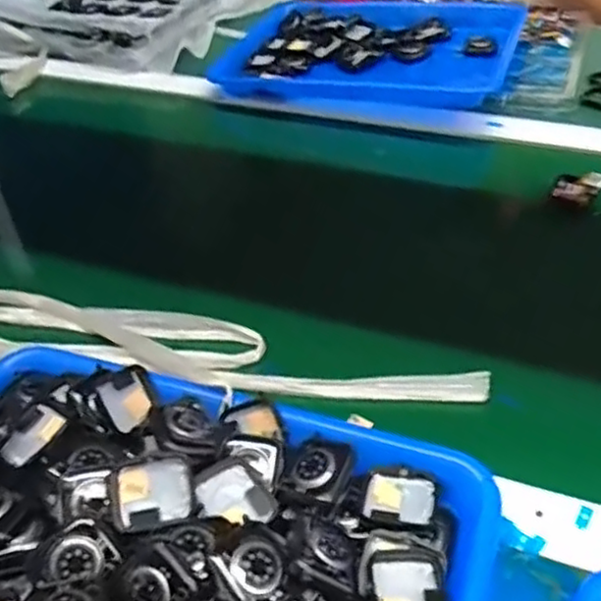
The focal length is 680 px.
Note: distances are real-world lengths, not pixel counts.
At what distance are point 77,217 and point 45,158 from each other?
0.14 metres

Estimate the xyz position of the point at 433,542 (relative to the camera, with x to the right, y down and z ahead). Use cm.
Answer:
(7.1, 12.9, 36.3)

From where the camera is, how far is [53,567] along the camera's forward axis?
13.23 inches

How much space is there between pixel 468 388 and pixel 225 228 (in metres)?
0.97

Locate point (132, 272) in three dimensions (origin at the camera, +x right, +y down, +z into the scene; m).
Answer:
(-0.314, -0.052, 1.290)

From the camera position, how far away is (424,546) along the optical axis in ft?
1.17

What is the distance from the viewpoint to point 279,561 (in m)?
0.33

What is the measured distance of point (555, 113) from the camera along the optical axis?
713 millimetres

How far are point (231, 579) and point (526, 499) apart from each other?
0.582ft

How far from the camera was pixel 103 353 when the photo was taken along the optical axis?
475mm

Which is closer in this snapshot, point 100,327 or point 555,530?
point 555,530

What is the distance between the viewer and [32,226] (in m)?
1.06

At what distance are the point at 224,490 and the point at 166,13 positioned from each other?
25.58 inches

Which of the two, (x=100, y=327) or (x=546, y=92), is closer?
(x=100, y=327)

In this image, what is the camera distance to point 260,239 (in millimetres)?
1402

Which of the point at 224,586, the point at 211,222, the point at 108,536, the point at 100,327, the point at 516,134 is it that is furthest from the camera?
the point at 211,222

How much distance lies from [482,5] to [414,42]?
122 mm

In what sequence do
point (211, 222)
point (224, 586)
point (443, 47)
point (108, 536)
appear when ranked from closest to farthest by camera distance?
1. point (224, 586)
2. point (108, 536)
3. point (443, 47)
4. point (211, 222)

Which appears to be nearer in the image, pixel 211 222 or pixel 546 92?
pixel 546 92

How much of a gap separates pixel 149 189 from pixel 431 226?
532mm

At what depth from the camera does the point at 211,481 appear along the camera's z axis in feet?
1.25

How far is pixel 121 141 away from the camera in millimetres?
1079

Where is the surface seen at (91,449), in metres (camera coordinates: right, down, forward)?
(-0.117, 0.083, 0.388)
